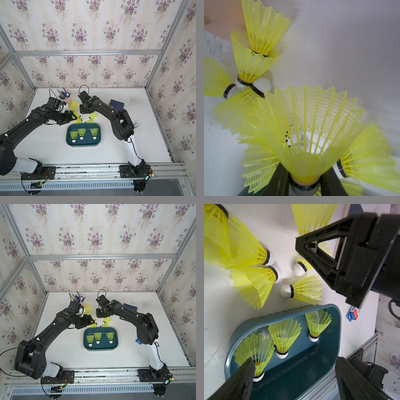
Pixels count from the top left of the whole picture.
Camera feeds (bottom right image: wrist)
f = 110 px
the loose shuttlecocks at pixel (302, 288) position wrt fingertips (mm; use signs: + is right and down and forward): [+12, -8, +146]
